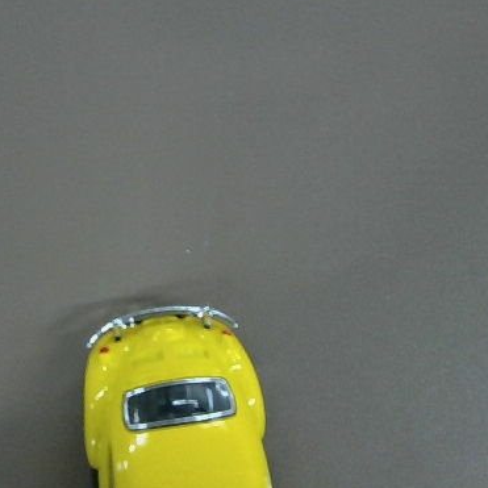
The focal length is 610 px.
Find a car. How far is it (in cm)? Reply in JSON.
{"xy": [171, 393], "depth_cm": 14.3}
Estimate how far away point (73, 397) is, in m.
0.174
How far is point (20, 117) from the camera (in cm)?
19.2
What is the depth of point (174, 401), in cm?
14.2
